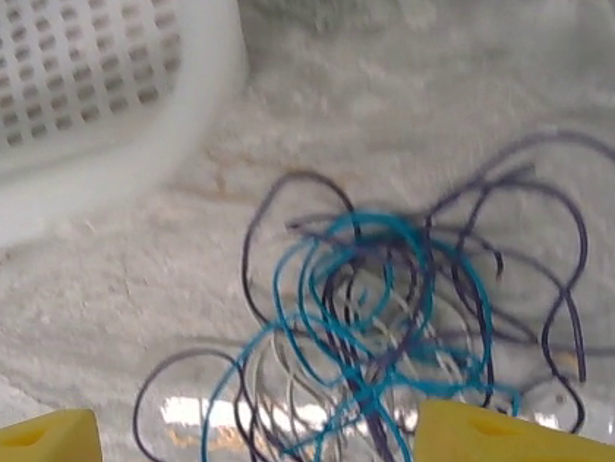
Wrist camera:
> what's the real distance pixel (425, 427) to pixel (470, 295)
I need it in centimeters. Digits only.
12.8
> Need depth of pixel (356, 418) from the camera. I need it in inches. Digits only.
9.1
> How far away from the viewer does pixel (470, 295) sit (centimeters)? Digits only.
21.3
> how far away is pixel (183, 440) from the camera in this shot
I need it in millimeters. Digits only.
257
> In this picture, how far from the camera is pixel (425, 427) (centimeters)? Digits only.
9.2
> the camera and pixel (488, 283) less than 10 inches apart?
yes
